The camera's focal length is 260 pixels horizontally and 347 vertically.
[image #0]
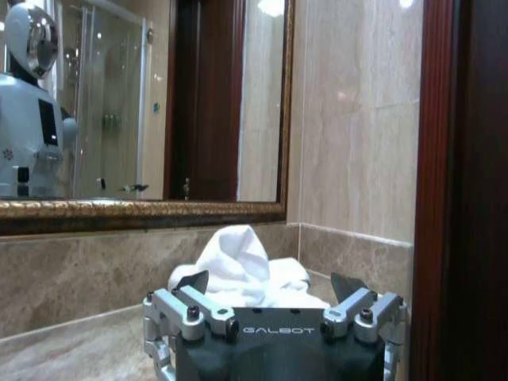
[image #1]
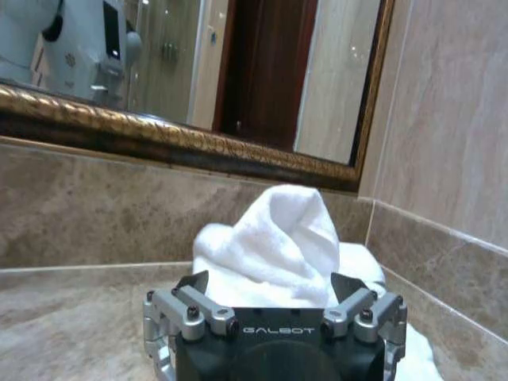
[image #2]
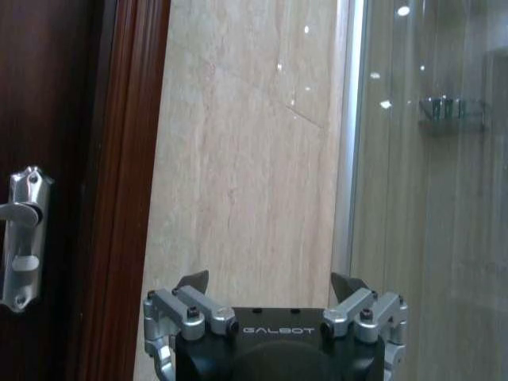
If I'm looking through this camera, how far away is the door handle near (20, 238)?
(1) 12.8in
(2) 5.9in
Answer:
1
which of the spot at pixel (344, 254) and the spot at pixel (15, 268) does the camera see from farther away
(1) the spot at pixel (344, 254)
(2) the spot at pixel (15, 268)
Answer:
1
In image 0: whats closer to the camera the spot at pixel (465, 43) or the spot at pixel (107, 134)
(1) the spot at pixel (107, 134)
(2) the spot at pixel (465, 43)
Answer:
2
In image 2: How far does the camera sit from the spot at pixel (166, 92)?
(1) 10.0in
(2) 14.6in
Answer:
2
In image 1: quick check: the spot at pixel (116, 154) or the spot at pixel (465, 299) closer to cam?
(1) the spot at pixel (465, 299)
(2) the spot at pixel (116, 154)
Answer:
2
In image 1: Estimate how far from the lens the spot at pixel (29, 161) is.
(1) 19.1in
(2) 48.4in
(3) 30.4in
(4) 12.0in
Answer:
4
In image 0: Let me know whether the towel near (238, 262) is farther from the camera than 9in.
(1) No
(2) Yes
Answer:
2
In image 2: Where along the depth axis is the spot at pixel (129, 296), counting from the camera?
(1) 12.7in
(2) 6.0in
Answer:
1
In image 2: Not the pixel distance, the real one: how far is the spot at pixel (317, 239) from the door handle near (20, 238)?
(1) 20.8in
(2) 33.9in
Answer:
1
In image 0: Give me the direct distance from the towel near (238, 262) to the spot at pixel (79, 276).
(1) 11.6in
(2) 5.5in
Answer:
1
